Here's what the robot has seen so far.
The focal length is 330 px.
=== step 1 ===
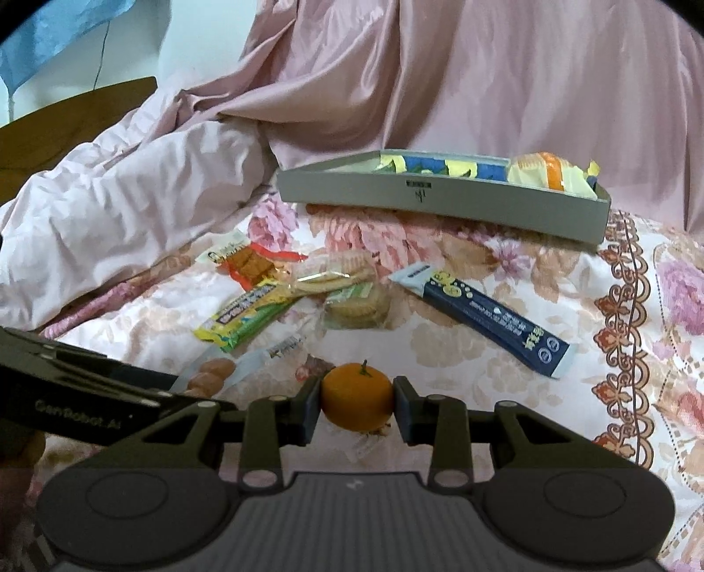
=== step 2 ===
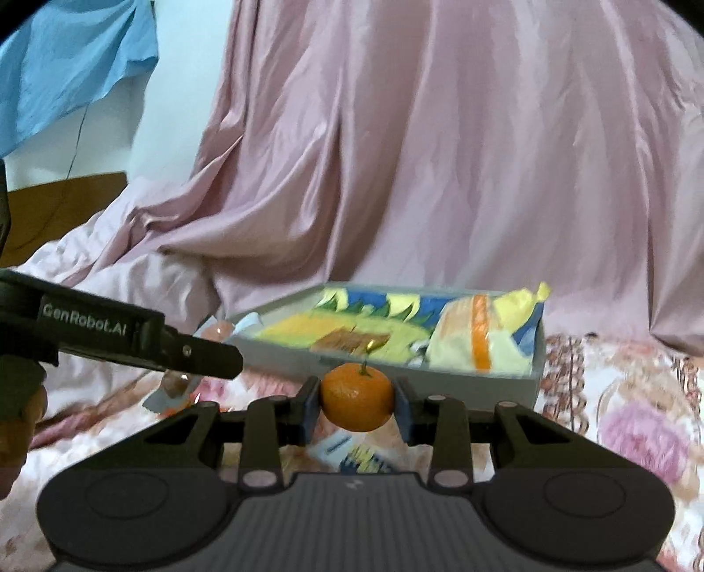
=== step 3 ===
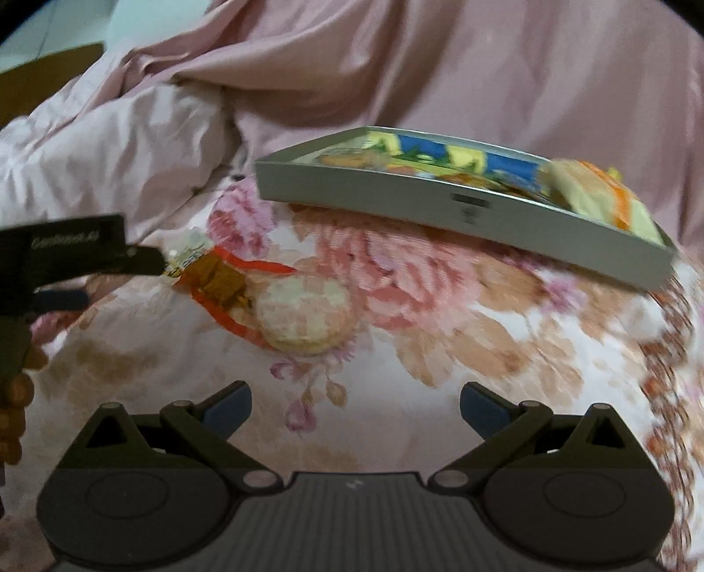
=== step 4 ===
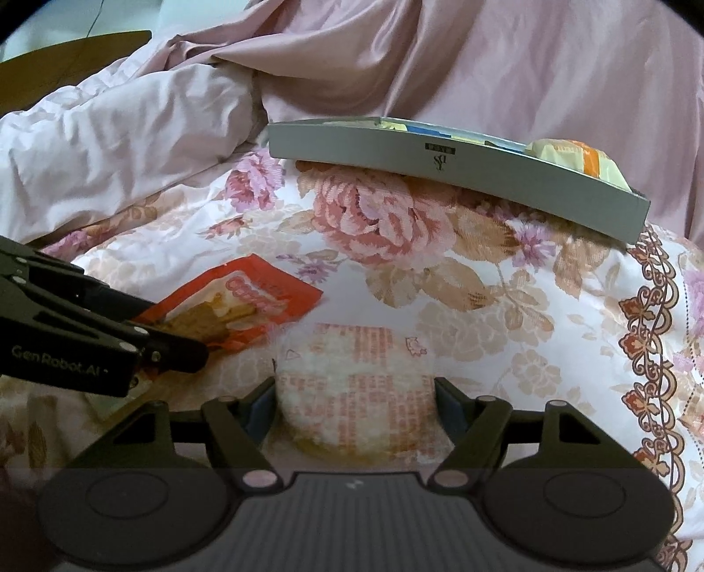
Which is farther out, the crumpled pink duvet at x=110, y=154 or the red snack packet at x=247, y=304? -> the crumpled pink duvet
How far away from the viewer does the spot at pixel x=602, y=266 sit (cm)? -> about 19.8 cm
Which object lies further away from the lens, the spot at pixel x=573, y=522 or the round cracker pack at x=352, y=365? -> the round cracker pack at x=352, y=365
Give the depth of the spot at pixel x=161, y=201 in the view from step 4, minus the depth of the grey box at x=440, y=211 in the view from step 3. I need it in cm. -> 13.3 cm
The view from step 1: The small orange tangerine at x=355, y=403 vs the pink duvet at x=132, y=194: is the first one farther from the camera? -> no
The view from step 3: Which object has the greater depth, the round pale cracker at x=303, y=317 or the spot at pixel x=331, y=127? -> the spot at pixel x=331, y=127
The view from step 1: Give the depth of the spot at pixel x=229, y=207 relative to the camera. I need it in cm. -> about 48.9 cm
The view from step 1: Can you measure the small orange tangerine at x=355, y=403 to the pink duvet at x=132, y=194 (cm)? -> about 41.4 cm
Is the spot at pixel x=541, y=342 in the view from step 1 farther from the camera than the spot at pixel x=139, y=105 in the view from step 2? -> no
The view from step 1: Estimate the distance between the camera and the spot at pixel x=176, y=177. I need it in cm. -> about 38.5 cm
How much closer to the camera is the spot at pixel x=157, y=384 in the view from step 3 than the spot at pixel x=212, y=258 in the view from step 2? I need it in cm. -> 32.1 cm
